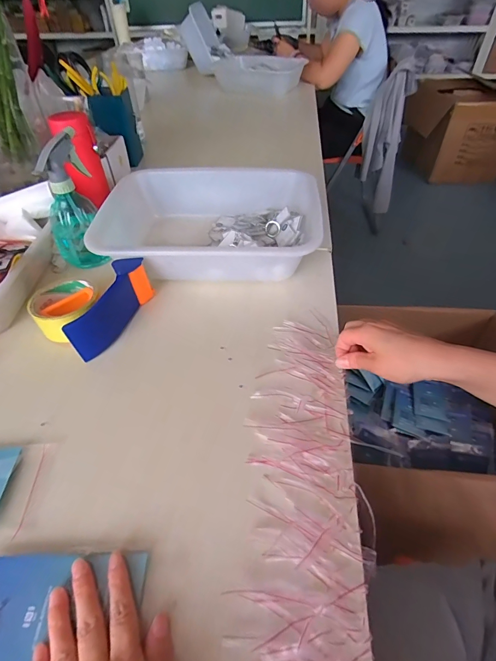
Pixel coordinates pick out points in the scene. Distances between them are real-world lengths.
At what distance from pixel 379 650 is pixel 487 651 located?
10.5 centimetres

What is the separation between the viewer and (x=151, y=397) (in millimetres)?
410

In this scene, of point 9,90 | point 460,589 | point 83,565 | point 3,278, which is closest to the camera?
point 83,565

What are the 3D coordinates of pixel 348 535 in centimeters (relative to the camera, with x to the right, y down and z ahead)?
(8.7, 17.7, 30.5)

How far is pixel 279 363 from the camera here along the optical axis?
43.4 centimetres

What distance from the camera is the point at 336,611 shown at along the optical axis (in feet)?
0.878

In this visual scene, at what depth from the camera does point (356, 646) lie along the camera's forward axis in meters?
0.256

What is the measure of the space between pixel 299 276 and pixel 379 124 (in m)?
1.322

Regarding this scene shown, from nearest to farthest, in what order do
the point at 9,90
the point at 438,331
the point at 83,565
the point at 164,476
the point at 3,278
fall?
the point at 83,565, the point at 164,476, the point at 3,278, the point at 9,90, the point at 438,331

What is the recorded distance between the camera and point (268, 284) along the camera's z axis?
533mm

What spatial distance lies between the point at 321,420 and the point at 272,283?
0.759 feet

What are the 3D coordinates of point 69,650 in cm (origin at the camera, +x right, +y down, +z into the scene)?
(-12.5, 22.4, 24.7)

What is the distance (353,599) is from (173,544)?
0.499ft

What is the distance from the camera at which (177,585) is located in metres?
0.284

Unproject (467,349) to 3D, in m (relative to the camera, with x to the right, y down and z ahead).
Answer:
(0.217, 0.019, 0.349)

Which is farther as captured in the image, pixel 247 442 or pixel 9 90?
pixel 9 90

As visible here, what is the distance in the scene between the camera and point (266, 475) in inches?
13.49

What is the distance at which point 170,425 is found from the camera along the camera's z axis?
38.9 centimetres

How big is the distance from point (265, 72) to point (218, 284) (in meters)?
1.233

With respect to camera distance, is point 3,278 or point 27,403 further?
point 3,278

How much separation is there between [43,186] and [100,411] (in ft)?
1.235

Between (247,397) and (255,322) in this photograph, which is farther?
(255,322)

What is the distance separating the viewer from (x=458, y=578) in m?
0.418
